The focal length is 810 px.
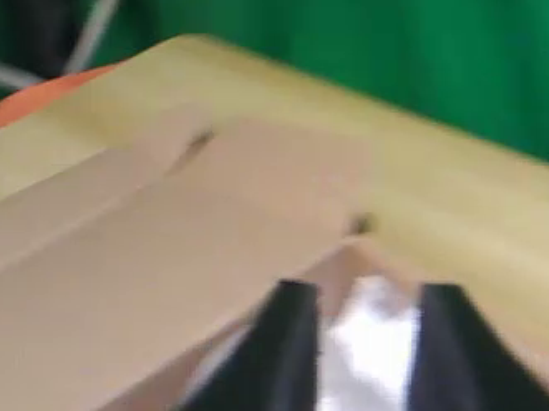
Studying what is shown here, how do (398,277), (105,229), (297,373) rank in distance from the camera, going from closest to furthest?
(297,373) < (398,277) < (105,229)

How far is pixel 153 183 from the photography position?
73.4 cm

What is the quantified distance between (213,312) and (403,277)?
0.116 metres

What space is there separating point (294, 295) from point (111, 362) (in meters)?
0.396

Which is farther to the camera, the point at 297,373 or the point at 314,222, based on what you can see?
the point at 314,222

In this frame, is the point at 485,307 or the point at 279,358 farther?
the point at 485,307

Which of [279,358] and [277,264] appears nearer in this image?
[279,358]

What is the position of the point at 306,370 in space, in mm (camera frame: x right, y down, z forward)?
(4, 19, 97)

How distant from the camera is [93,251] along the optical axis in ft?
2.109

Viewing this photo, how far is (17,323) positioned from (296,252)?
0.649 ft

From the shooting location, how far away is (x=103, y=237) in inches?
25.97

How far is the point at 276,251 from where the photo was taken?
1.763 feet

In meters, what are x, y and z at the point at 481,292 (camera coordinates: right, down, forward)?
(0.149, 0.063, 0.580)

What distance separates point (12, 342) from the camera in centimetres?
55.8

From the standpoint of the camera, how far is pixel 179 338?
486 millimetres

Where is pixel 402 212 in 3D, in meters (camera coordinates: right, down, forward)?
(0.104, 0.006, 0.660)

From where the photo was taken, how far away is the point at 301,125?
2.569ft

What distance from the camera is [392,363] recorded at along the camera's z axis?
43.9cm

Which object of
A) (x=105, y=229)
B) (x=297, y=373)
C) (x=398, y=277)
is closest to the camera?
(x=297, y=373)

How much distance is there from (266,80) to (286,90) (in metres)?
0.032

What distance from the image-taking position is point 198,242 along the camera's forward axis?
23.21 inches

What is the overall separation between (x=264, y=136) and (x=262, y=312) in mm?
568

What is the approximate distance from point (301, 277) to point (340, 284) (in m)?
0.035
